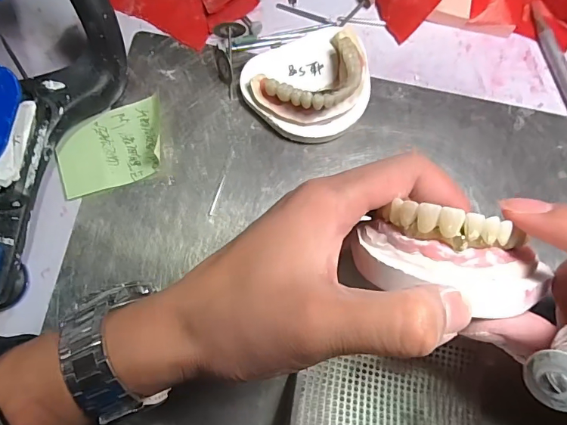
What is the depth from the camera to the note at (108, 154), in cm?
26.4
